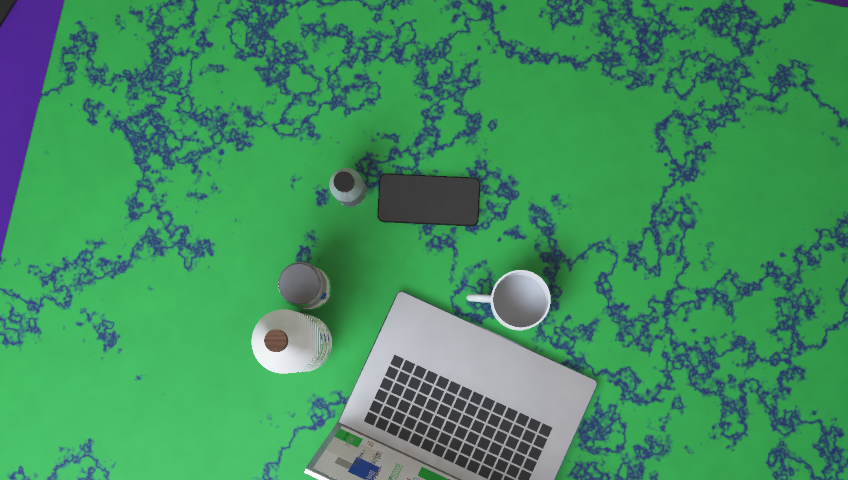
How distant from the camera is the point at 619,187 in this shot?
2.203 metres

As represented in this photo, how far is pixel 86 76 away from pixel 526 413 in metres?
0.862

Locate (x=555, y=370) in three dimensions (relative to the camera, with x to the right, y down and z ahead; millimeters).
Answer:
(199, 198, 2172)

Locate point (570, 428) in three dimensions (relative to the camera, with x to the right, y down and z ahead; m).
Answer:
(0.221, 0.284, 2.164)

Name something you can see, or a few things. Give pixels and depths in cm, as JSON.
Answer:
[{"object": "laptop", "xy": [453, 405], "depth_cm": 217.3}, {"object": "bottle", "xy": [291, 342], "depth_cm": 191.9}]

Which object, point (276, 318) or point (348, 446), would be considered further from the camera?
point (348, 446)

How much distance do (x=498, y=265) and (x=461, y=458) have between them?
0.298m

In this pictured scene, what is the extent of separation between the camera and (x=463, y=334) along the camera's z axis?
2.181 m

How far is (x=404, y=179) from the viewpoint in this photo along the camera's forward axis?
7.243 feet

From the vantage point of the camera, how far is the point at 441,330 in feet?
7.162

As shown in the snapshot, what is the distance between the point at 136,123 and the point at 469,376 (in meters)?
0.650

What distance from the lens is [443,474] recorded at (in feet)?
7.060

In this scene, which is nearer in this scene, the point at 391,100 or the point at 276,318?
the point at 276,318

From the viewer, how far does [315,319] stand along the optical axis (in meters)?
2.113

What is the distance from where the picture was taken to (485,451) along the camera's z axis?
7.105 ft

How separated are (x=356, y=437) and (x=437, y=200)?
381mm

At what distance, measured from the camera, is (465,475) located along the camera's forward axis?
7.099 ft
